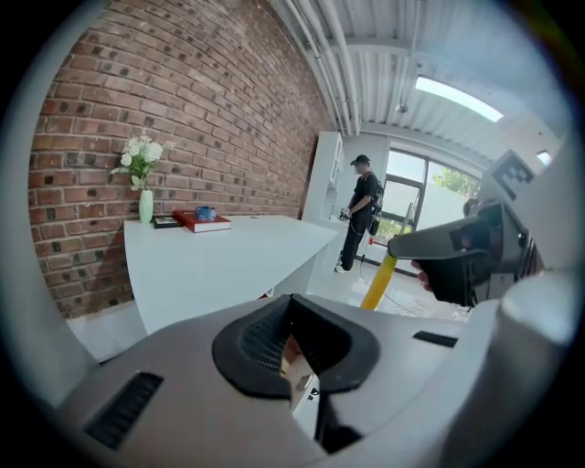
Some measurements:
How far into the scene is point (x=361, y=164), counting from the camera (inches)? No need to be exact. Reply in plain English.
Its depth is about 68 inches.

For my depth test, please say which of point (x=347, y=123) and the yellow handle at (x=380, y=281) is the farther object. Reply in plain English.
Point (x=347, y=123).

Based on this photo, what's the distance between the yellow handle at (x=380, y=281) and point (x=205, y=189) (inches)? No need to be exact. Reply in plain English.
31 inches or so.

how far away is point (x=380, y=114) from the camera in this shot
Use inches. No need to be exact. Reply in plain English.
Roughly 71 inches.

